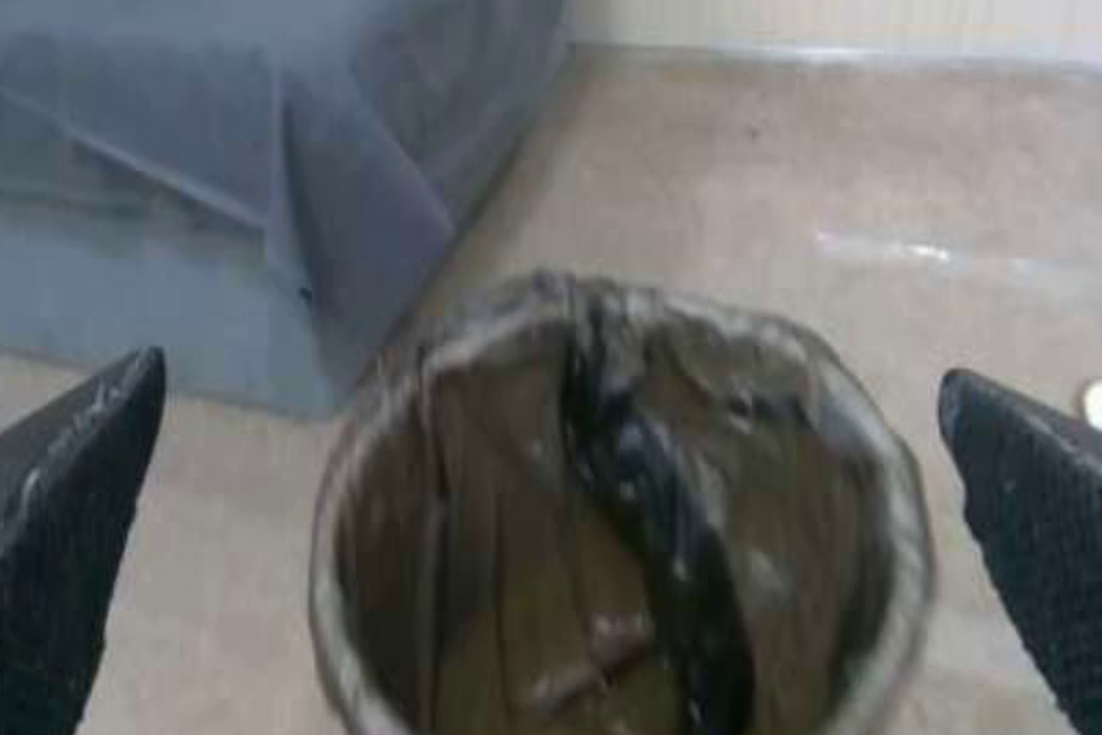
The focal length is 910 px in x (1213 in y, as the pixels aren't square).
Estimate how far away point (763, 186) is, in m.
1.042
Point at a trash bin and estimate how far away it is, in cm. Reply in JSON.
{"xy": [624, 561], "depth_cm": 51.8}
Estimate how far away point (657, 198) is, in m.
1.055
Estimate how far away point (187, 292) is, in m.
0.852
